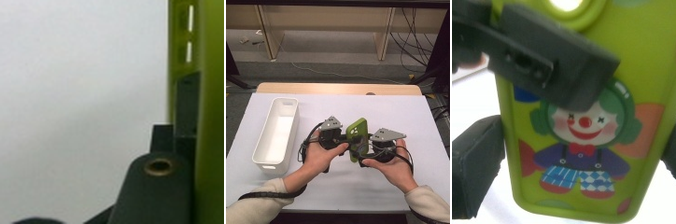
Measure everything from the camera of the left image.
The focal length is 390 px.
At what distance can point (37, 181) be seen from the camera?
0.802 ft

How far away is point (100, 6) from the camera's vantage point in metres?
0.387

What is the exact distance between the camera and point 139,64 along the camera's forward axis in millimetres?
336

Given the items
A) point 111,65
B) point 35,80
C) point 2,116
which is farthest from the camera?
point 111,65

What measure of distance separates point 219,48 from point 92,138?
22.5 cm

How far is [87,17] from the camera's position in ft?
1.214

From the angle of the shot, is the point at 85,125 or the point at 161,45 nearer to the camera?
the point at 85,125

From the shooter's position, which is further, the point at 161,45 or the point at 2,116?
the point at 161,45

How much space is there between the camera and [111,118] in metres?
0.288

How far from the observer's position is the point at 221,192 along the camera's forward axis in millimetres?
69

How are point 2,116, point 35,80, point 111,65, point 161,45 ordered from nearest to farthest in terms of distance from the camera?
point 2,116 → point 35,80 → point 111,65 → point 161,45

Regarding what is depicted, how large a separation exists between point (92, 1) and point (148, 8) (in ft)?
0.187

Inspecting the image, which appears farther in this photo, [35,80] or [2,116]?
[35,80]

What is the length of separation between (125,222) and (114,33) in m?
0.310

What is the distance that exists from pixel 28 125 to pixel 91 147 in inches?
1.70

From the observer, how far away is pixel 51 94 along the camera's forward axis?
29.4 centimetres

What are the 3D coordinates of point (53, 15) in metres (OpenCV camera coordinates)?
(-0.051, -0.087, 0.362)

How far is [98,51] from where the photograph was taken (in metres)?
0.338

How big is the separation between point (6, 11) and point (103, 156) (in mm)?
168

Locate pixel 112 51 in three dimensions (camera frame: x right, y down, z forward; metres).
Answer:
(0.002, -0.052, 0.341)

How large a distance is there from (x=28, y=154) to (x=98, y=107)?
0.062 m

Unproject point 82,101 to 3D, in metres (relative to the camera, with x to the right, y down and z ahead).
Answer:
(-0.020, -0.008, 0.294)

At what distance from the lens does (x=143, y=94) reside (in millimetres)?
310
